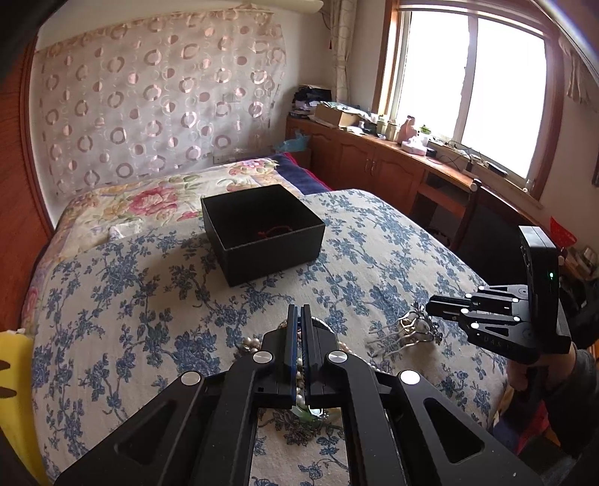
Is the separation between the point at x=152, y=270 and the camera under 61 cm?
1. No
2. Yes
2
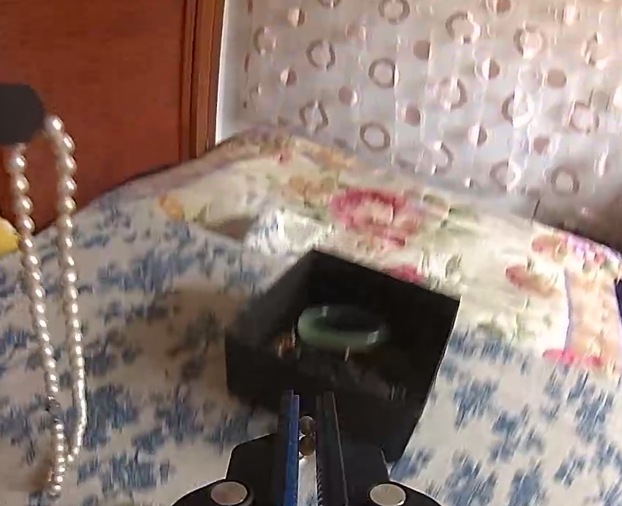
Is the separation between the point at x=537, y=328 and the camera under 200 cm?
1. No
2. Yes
2
